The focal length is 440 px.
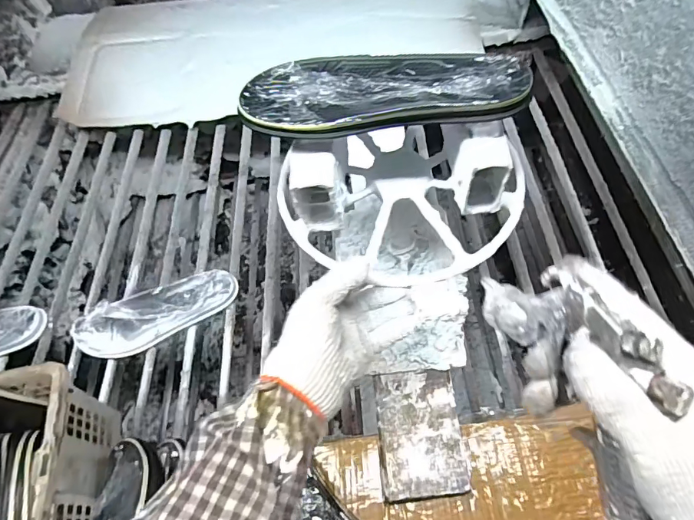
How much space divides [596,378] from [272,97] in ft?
1.18

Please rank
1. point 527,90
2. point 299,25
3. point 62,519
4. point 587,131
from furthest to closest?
point 299,25 → point 587,131 → point 62,519 → point 527,90

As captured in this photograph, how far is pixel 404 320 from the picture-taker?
0.44 m

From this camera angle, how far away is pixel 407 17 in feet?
3.68

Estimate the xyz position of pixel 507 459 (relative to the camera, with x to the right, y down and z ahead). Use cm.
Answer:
(21.4, 26.3, 56.7)

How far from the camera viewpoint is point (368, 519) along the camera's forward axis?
1.824 ft

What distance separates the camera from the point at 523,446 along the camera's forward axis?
57.1 cm

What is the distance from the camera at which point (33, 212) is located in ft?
3.48

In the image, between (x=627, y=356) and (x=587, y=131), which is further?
(x=587, y=131)

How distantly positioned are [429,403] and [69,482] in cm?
44.5

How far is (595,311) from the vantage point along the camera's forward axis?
0.23m

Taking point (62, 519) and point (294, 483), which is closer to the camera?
point (294, 483)

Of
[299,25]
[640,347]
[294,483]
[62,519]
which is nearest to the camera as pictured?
[640,347]

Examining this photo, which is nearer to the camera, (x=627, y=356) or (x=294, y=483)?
(x=627, y=356)

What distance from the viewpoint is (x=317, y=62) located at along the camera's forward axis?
1.465 feet

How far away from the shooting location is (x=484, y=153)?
1.368 feet

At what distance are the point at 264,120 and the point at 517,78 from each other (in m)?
0.23

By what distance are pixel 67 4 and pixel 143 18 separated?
1.537 feet

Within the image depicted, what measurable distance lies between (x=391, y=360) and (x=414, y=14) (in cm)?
92.7

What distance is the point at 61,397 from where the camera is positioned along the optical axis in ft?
1.74

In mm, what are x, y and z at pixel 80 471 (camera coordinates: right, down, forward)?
(-323, 259, 566)

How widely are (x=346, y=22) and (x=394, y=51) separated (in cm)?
16.0

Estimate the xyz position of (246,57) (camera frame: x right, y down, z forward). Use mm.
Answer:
(-242, -497, 1104)
